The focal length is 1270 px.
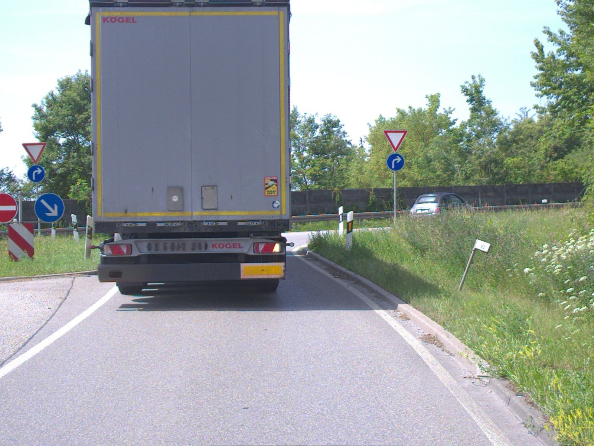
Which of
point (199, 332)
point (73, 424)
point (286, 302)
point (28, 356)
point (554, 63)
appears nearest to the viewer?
point (73, 424)

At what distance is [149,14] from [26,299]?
14.9 feet

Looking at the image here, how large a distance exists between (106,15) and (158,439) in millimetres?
8884

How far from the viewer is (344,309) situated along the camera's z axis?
656 inches

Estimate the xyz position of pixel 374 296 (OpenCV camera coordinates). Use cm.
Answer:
(112, 106, 1845)

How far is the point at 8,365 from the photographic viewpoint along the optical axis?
11.4 m

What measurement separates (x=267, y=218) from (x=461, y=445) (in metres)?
8.43

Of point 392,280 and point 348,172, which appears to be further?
point 348,172

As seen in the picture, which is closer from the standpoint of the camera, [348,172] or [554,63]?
[554,63]

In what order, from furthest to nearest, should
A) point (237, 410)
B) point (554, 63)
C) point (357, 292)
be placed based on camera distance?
point (554, 63)
point (357, 292)
point (237, 410)

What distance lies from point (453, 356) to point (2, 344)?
15.3ft

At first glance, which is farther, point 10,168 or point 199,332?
point 10,168

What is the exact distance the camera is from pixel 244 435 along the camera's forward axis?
8.19 metres

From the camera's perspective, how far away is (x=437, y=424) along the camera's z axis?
28.4 feet

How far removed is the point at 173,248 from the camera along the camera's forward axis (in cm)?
1628

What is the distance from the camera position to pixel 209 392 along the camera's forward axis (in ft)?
32.9

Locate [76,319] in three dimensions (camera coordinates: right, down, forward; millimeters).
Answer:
(-2687, 1173, 15521)

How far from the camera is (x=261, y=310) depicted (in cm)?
1648

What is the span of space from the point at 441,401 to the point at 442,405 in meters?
0.26

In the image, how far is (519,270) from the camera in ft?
67.6

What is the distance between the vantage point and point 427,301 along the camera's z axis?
1623cm

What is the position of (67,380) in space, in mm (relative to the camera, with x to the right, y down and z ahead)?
(-1905, 1299, 10560)

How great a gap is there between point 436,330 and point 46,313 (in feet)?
17.7
